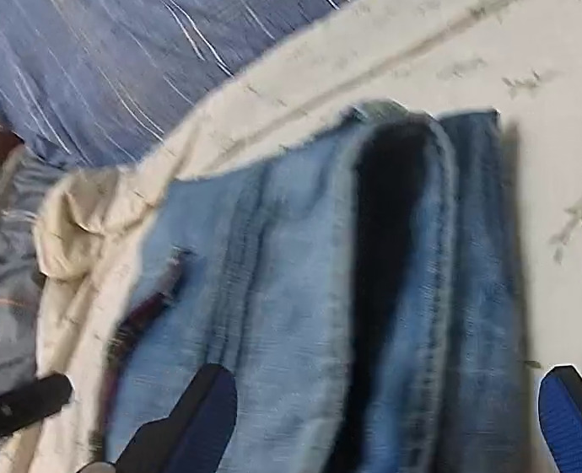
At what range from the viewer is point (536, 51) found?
7.91 inches

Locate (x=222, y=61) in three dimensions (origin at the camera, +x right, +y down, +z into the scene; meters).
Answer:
(-0.076, -0.182, 0.520)

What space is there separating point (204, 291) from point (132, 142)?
1.644ft

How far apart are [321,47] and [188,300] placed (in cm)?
28.3

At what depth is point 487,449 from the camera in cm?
12.3

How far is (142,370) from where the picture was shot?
209mm

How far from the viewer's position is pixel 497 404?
0.128 metres

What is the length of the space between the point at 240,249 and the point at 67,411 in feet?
1.146

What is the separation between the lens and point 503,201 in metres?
0.169

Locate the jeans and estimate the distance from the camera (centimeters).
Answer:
(356, 352), 16.4 centimeters

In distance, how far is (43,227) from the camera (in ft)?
1.962

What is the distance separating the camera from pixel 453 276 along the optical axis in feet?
0.496

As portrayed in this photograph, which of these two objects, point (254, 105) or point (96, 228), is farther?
point (96, 228)

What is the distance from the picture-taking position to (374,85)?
12.18 inches

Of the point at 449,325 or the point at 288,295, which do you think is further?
the point at 288,295

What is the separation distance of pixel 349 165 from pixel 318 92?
21.7cm

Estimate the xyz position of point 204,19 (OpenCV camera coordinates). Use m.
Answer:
(-0.096, -0.221, 0.499)

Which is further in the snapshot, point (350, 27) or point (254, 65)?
point (254, 65)
